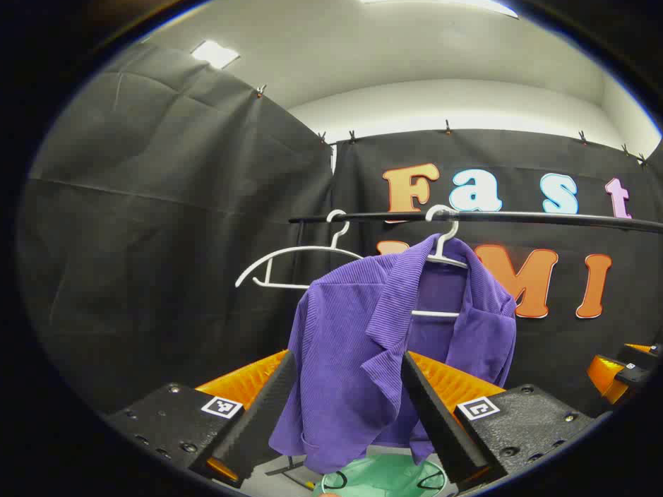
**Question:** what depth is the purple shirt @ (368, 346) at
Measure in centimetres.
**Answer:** 27.9

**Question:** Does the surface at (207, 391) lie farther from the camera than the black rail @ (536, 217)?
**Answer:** No.

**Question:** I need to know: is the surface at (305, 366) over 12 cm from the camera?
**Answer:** Yes.

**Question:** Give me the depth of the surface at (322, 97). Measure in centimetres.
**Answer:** 202.1

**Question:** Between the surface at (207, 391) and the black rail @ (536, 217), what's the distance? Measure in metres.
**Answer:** 0.432

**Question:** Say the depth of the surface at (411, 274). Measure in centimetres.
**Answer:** 27.5

